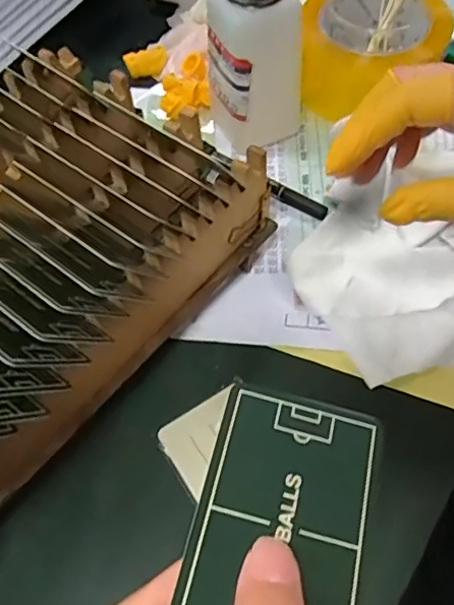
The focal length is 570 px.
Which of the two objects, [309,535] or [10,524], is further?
[10,524]

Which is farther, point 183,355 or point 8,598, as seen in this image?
point 183,355

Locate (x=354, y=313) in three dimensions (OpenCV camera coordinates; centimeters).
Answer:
(7.5, 0.7, 33.4)

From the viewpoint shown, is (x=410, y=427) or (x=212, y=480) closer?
(x=212, y=480)

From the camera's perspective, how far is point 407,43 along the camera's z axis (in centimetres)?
42.3

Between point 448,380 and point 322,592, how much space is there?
0.184 m

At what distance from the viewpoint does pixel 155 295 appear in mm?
323

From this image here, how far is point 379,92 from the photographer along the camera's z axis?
0.840 feet

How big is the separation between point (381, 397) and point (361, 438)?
133 millimetres

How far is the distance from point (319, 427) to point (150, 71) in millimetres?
368

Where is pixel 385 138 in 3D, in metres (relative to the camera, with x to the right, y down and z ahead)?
(0.071, -0.073, 0.251)

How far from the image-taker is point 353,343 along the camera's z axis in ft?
1.076

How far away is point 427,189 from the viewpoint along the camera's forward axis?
0.249m

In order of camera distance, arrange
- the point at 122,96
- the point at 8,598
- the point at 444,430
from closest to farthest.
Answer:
the point at 8,598 → the point at 444,430 → the point at 122,96

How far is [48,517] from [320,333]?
17.7 centimetres

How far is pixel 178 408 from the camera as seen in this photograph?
1.043 feet

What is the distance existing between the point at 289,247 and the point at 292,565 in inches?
9.38

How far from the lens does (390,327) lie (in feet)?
1.091

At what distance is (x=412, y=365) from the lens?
323mm

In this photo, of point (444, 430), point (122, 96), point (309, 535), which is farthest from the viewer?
point (122, 96)

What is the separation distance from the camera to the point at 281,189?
0.390 meters

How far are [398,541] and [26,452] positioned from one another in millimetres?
186

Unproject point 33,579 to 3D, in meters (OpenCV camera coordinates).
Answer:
(-0.094, 0.135, 0.284)
